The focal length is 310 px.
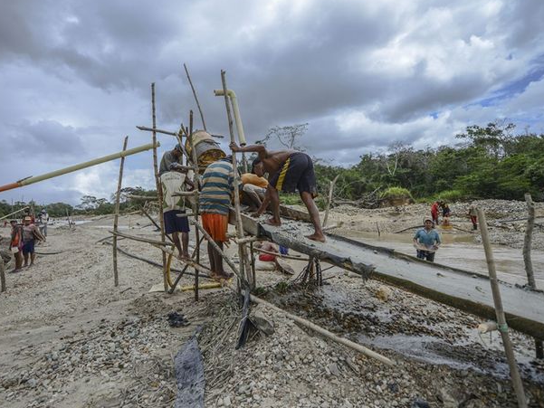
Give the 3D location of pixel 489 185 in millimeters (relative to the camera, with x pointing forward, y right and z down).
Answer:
(28895, 19170, -1692)

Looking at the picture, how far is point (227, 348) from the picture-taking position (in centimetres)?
385

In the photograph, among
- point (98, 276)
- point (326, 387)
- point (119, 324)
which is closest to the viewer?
point (326, 387)

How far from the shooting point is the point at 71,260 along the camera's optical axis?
12632mm

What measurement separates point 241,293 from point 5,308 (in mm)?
6314

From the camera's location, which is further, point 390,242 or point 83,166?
point 390,242

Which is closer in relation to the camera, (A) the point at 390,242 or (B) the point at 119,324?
(B) the point at 119,324

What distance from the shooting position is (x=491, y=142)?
122 ft

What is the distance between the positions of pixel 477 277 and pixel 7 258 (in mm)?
15841

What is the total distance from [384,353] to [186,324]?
2.95 m

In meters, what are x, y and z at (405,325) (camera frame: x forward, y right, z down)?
(5.24, 2.16, 1.96)

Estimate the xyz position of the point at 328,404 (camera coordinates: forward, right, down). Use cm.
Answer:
(298, 52, 187)

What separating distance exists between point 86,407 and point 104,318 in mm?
2550

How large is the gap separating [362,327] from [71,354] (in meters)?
4.27

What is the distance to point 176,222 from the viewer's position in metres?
6.01

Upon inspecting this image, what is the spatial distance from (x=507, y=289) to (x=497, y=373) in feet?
3.21

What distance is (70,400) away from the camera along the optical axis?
135 inches

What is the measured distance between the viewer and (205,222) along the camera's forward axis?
493cm

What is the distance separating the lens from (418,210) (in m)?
27.5

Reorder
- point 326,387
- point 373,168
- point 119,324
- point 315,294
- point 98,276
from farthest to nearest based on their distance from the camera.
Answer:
point 373,168 → point 98,276 → point 315,294 → point 119,324 → point 326,387

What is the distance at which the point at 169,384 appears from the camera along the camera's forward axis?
3.54 metres

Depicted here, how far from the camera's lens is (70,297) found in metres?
7.57

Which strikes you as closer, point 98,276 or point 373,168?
point 98,276
